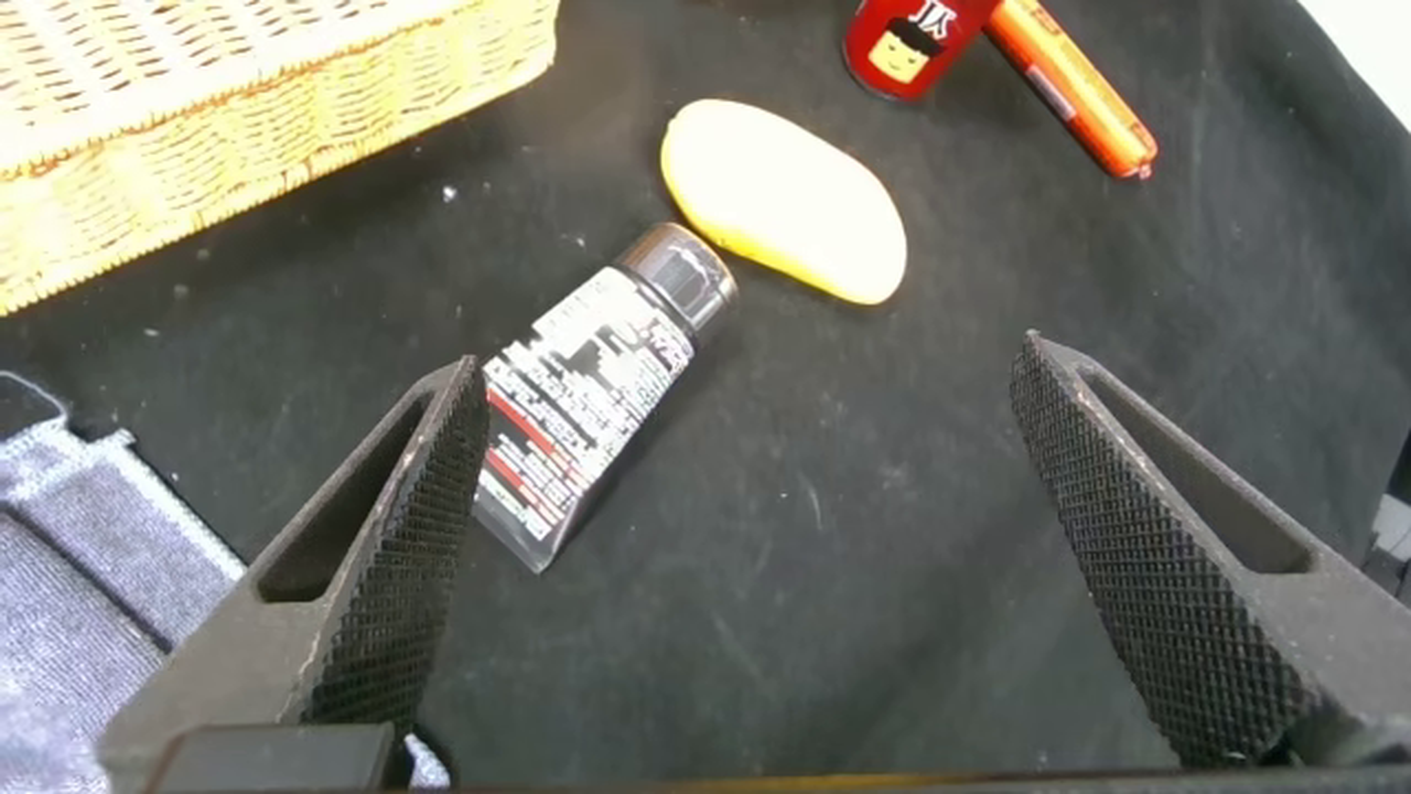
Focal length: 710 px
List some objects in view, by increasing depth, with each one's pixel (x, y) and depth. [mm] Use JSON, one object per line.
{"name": "yellow wicker basket", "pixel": [128, 129], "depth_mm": 203}
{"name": "gray cloth", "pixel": [104, 570], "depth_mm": 210}
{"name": "black tube", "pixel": [569, 395], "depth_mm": 257}
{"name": "yellow soap bar", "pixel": [757, 184], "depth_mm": 295}
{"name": "red can", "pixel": [898, 49], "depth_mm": 369}
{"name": "orange tube", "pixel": [1035, 43], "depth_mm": 421}

